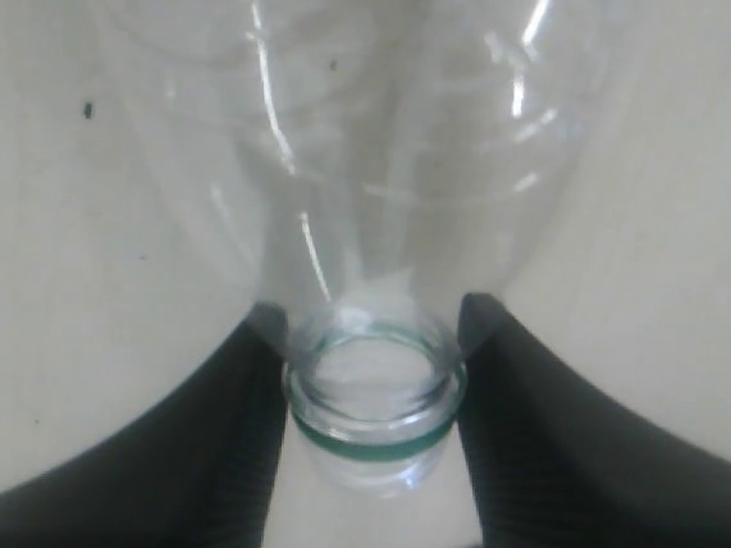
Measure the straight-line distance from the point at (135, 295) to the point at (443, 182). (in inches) 2.8 inches
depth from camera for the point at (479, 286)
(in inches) 5.5 inches
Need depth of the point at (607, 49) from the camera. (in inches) 4.4 inches
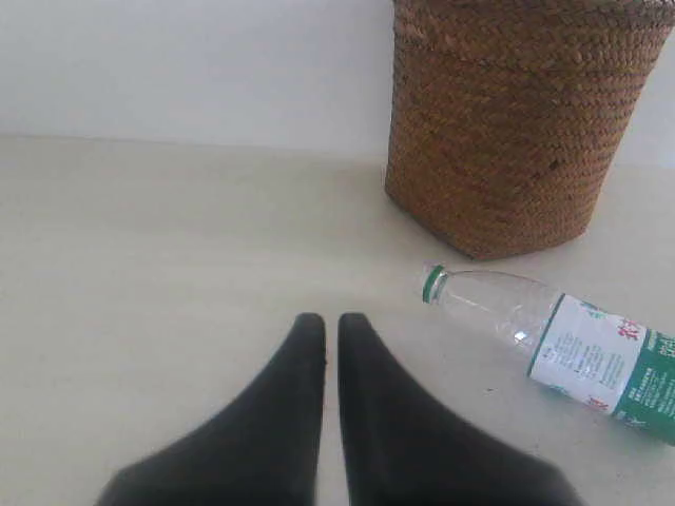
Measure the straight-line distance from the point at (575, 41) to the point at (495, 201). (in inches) 5.5 inches
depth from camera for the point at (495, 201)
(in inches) 17.9 inches
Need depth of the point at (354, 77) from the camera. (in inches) 24.9 inches
